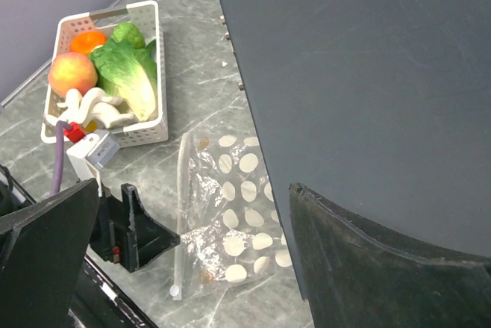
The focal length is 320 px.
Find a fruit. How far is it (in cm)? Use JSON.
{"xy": [73, 72], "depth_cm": 52.9}
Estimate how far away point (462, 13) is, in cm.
25.1
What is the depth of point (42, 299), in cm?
10.0
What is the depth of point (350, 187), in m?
0.237
